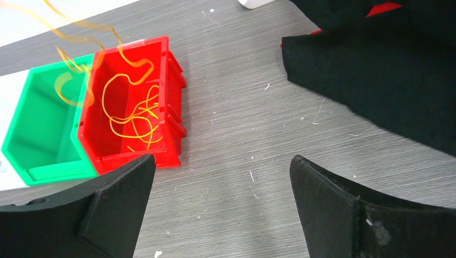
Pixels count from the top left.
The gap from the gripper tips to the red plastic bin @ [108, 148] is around 0.25 meters.
